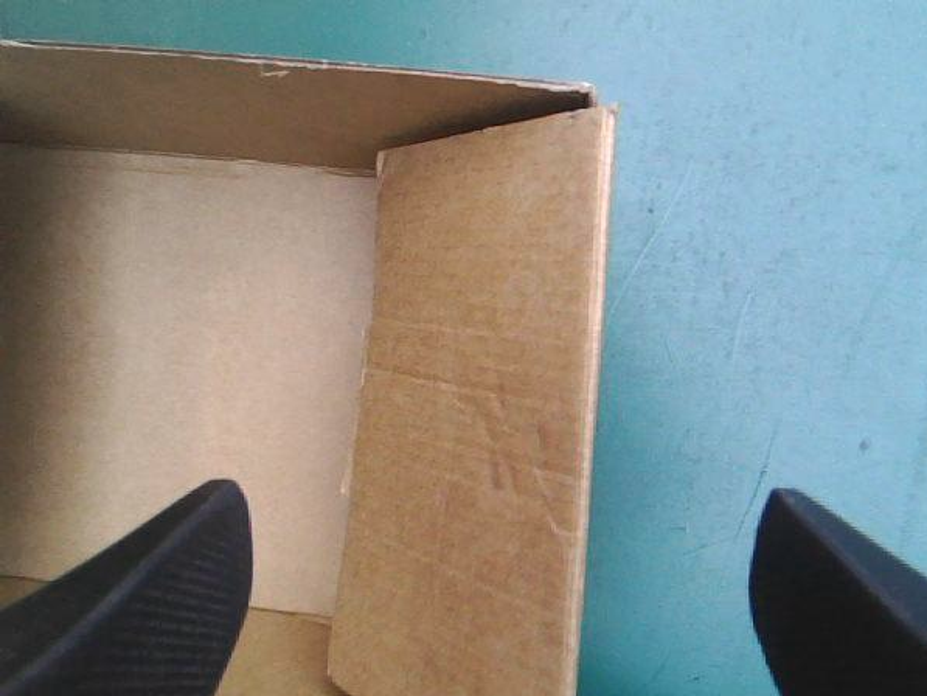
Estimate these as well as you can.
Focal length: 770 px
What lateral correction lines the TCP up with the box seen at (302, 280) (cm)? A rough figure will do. Roughly 8 cm to the left for the box seen at (302, 280).
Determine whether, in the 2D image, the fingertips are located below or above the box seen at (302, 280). The fingertips appear below the box seen at (302, 280) in the 2D image.
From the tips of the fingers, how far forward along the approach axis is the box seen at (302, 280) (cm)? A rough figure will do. Close to 19 cm.
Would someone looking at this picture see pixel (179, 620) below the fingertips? Yes.
